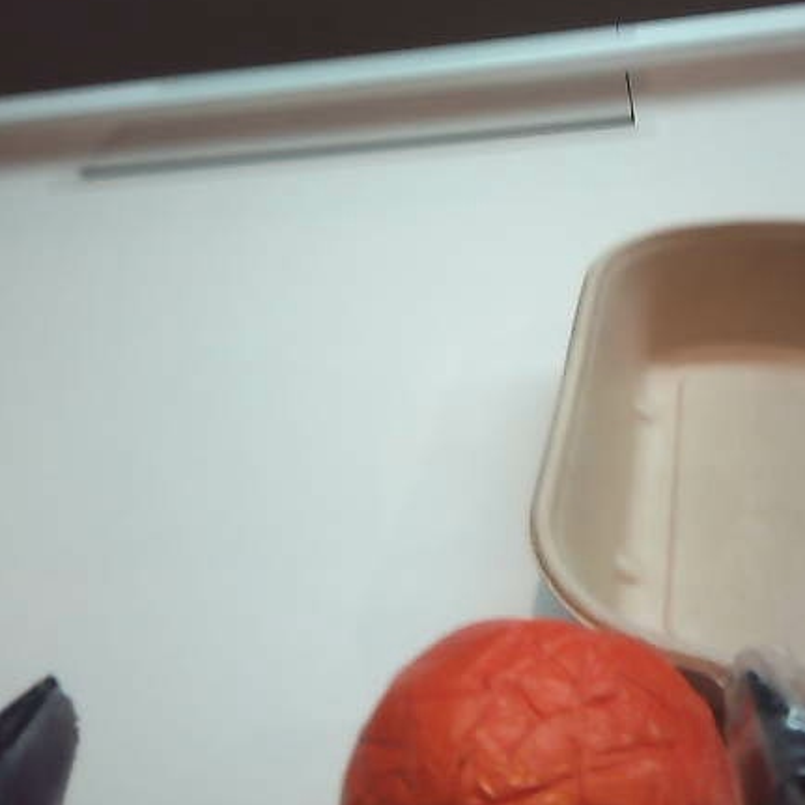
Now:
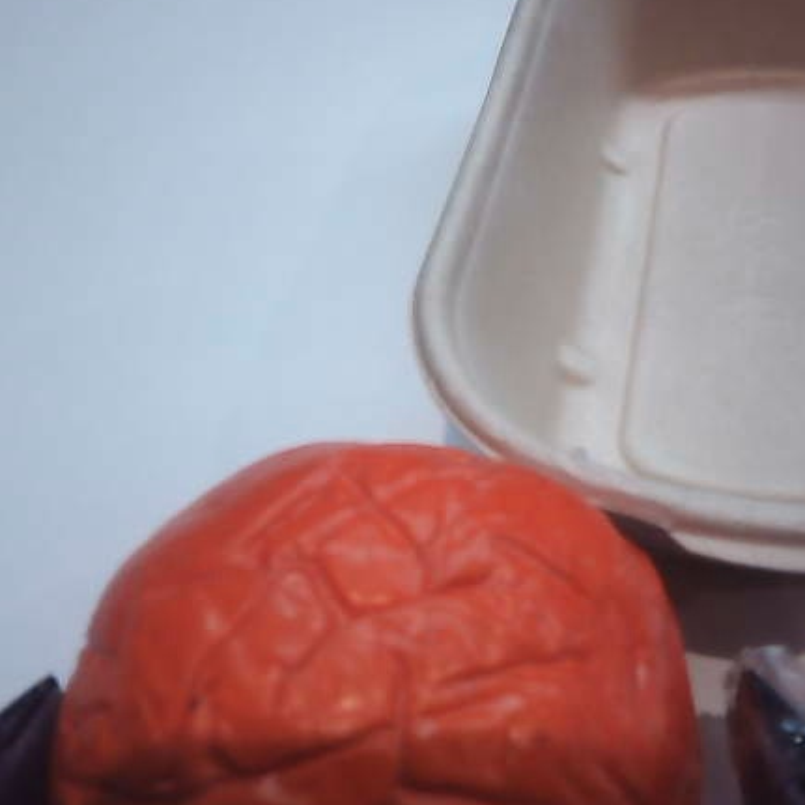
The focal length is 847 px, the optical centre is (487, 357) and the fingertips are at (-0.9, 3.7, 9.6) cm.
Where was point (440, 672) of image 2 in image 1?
[596, 749]
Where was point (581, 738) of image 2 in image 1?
[676, 790]
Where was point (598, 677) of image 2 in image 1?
[682, 757]
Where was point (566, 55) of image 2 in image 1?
[611, 343]
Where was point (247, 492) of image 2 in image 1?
[465, 646]
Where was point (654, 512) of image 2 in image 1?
[704, 667]
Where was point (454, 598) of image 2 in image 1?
[598, 709]
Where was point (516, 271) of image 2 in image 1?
[588, 500]
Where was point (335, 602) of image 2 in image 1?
[531, 710]
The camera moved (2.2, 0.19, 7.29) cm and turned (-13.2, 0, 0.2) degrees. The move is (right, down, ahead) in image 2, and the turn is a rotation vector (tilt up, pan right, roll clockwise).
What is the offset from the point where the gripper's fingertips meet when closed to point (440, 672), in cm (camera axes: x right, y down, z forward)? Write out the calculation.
Match in image 1: (596, 749)
Lens distortion: small
With the camera's turn undone = (596, 749) rotated by (13.2, 0, -0.2) degrees = (589, 531)
Shift in x = 589 - 440 = 149 px
Pixels from centre = 589 - 487 = 102 px
Depth = (focal length * move right - pixels from centre * move ahead) / shift = (847 * 2.2 - 102 * 7.29) / 149 = (1863.4 - 743.58) / 149 = 1119.82 / 149 = 7.5 cm
Right of the camera = (x - centre x) * depth / focal length = (440 - 487) * 7.5 / 847 = -0.4 cm
Down from the camera = (y - centre y) * depth / focal length = (672 - 357) * 7.5 / 847 = 2.8 cm
From the fingertips = (right, down, depth) - fingertips = (-0.4, 2.8, 7.5) - (-0.9, 3.7, 9.6) = (0.5, -0.9, -2.1) cm
Is that point where the fingertips would close? no
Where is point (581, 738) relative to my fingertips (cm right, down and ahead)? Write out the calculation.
Match in image 1: (676, 790)
Lens distortion: small
With the camera's turn undone = (676, 790) rotated by (13.2, 0, -0.2) degrees = (661, 566)
Shift in y = 566 - 738 = -172 px
Pixels from centre = 566 - 357 = 209 px
Depth = (focal length * move down - pixels from centre * move ahead) / shift = (847 * 0.19 - 209 * 7.29) / (-172) = (160.93 - 1523.61) / (-172) = -1362.68 / (-172) = 7.9 cm
Right of the camera = (x - centre x) * depth / focal length = (581 - 487) * 7.9 / 847 = 0.9 cm
Down from the camera = (y - centre y) * depth / focal length = (738 - 357) * 7.9 / 847 = 3.6 cm
From the fingertips = (right, down, depth) - fingertips = (0.9, 3.6, 7.9) - (-0.9, 3.7, 9.6) = (1.8, -0.1, -1.7) cm
Is that point where the fingertips would close? maybe
